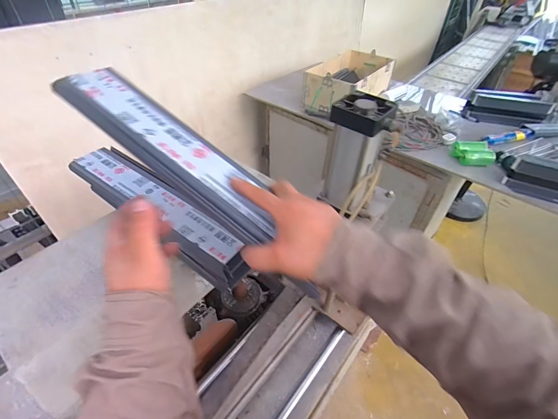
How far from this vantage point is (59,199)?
3.742ft

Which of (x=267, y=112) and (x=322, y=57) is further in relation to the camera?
(x=322, y=57)

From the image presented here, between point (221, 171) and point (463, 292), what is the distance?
0.288m

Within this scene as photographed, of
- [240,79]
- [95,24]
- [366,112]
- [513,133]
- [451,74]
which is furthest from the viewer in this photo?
[451,74]

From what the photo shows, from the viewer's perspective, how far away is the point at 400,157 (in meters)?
1.238

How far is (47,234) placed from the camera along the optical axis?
1236 millimetres

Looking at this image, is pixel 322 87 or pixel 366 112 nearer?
pixel 366 112

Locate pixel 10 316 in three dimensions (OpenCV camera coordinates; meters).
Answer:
(-0.417, 0.166, 0.457)

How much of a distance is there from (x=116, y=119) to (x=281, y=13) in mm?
1641

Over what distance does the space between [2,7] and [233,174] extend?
1020 millimetres

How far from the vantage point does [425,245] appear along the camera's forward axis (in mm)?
285

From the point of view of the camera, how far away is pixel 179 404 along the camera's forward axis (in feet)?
0.918

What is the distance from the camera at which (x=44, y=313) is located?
0.471 meters

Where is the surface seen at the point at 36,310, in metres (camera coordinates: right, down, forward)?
(-0.386, 0.160, 0.468)

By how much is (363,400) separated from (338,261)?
139.4 centimetres

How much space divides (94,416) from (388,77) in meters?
1.618

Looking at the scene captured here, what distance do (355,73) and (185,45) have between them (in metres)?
0.868

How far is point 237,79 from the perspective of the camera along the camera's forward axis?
5.130 feet

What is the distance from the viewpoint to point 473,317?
10.03 inches

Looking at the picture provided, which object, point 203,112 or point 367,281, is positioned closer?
point 367,281

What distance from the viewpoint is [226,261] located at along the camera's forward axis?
420mm

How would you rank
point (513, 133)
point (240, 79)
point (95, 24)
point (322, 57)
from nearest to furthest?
1. point (95, 24)
2. point (513, 133)
3. point (240, 79)
4. point (322, 57)

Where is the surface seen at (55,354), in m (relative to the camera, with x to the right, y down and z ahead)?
(-0.337, 0.219, 0.444)
